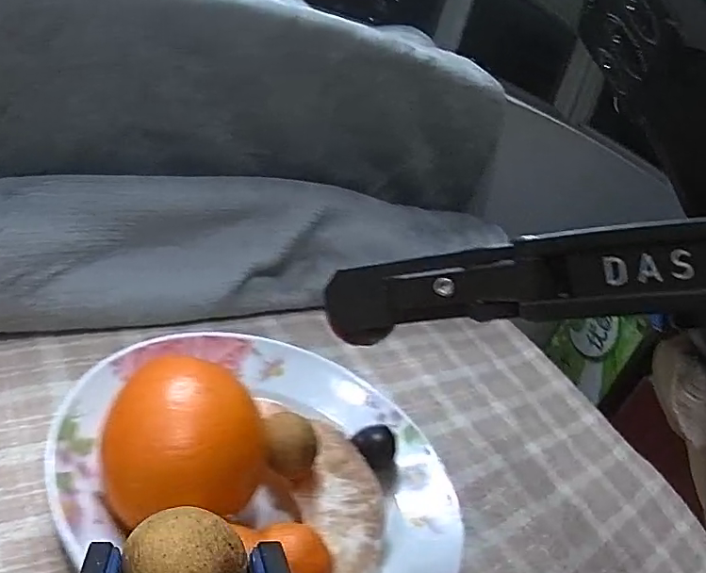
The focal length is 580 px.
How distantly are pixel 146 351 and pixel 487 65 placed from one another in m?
1.586

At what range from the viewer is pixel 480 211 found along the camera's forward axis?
0.563 m

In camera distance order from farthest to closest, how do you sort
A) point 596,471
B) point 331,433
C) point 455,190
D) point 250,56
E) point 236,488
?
1. point 455,190
2. point 596,471
3. point 250,56
4. point 331,433
5. point 236,488

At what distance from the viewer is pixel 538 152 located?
1.898 feet

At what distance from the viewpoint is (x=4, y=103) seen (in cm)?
25.9

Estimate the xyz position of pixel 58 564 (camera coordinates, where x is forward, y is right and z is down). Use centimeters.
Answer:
(17.8, -10.7, 10.3)

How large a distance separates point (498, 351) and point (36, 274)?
0.356 metres

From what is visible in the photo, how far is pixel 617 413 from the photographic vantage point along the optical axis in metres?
0.795

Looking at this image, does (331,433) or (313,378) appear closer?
(331,433)

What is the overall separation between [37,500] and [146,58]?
24.3cm

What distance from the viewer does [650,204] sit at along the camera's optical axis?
832 millimetres

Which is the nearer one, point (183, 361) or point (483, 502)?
point (183, 361)

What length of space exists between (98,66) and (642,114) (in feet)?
0.866

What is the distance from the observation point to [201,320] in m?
0.347

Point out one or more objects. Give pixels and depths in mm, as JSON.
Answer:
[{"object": "big orange", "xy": [179, 440], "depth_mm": 180}, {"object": "brown round fruit", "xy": [186, 567], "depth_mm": 97}, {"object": "flowered plate", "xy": [443, 539], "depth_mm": 232}]

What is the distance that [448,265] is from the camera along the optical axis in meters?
0.160

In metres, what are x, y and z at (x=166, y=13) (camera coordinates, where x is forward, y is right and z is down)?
(0.293, -0.092, -0.159)

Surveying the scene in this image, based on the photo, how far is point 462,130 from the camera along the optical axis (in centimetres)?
48.2
